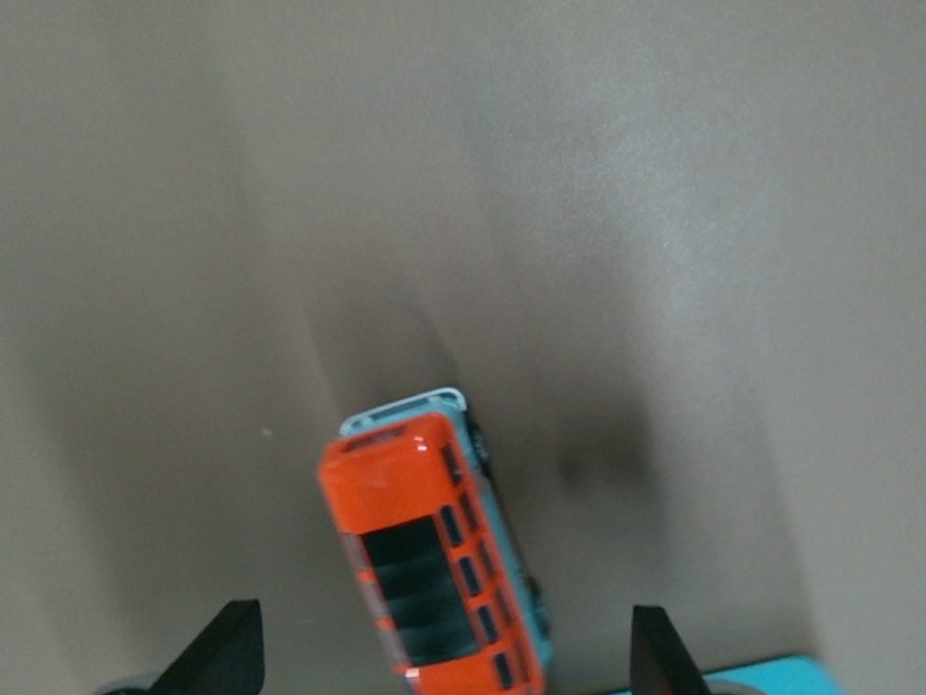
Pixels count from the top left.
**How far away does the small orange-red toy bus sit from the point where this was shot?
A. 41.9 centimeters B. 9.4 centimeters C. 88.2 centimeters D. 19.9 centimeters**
D.

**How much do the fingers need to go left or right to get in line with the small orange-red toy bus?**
left: 0.3 centimeters

